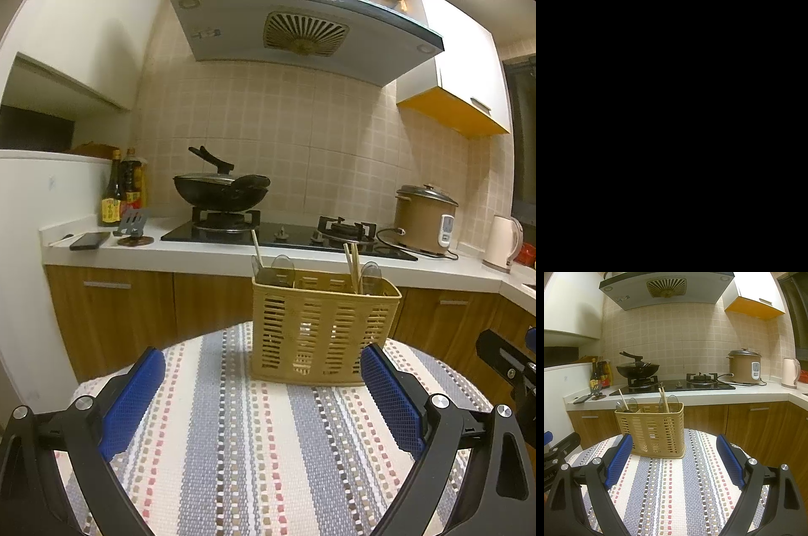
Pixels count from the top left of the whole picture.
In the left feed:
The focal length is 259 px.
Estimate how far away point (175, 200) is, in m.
1.046
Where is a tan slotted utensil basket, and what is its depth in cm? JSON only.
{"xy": [321, 332], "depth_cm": 30.8}
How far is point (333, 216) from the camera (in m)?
1.117
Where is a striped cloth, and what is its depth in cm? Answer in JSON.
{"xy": [239, 442], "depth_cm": 24.5}
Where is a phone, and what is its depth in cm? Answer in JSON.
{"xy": [89, 241], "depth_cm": 52.3}
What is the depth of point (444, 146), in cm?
100.7
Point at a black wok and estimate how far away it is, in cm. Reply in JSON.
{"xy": [221, 189], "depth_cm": 67.5}
